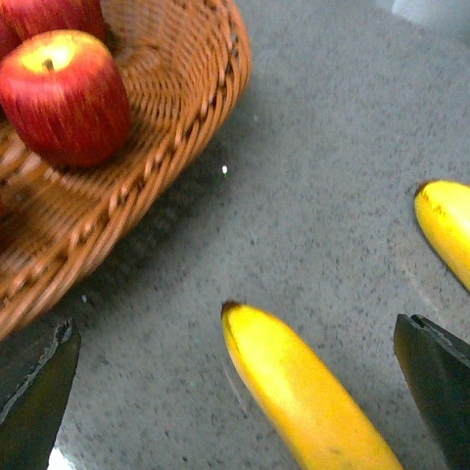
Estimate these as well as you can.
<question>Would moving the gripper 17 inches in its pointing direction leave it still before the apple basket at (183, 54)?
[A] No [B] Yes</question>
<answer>A</answer>
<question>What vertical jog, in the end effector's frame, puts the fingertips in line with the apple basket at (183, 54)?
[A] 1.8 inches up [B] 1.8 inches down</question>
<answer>A</answer>
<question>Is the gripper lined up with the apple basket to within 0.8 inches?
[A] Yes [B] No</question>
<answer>B</answer>
